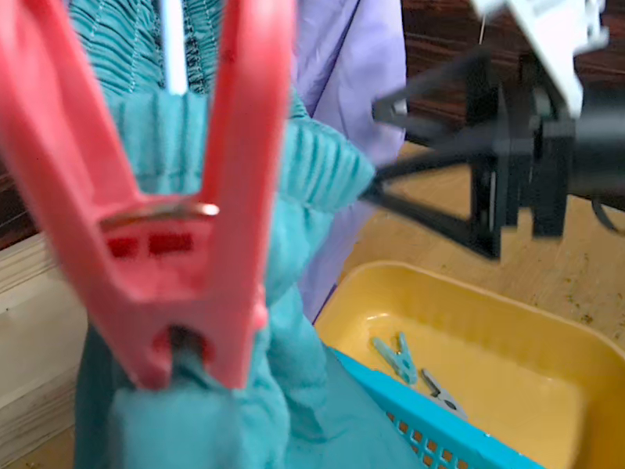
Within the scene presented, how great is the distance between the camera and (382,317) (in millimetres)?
600

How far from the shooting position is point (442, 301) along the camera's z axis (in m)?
0.573

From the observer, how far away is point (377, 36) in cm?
39.4

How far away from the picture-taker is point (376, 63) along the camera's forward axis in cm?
40.2

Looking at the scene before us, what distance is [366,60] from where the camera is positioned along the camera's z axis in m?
0.400

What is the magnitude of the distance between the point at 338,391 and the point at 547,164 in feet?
0.657

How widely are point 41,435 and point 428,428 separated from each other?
330 millimetres

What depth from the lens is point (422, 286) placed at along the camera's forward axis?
1.883 ft

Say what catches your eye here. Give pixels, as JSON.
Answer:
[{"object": "red clothespin", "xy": [145, 216]}]

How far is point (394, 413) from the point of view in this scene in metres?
0.412

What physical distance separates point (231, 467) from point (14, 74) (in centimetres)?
5.0

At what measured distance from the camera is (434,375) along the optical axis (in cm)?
55.4

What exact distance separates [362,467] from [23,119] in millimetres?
355

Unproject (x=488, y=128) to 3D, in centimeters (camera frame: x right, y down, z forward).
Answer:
(8.0, -4.9, 27.9)

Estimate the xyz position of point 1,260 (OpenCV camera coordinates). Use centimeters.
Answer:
(-37.4, 3.2, 57.4)
